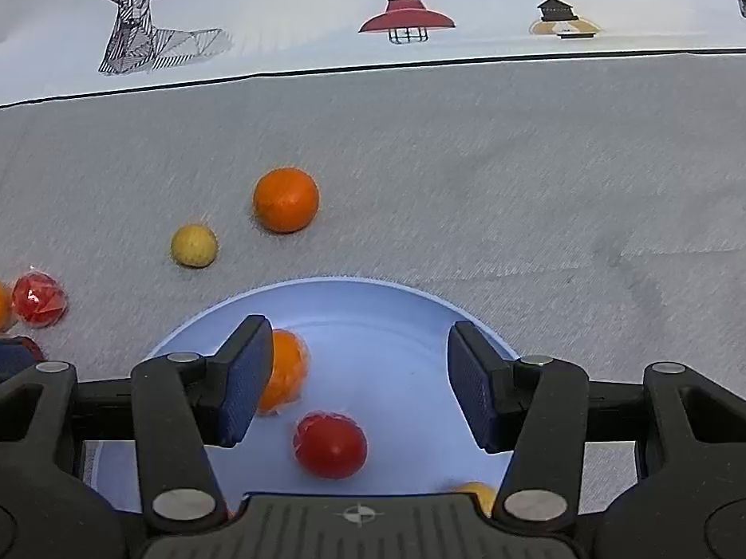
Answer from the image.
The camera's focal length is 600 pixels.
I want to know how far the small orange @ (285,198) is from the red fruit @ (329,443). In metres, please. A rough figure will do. 0.15
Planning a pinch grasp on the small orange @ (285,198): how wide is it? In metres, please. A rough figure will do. 0.04
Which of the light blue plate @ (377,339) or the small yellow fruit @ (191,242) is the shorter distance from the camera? light blue plate
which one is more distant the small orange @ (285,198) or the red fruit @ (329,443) small orange
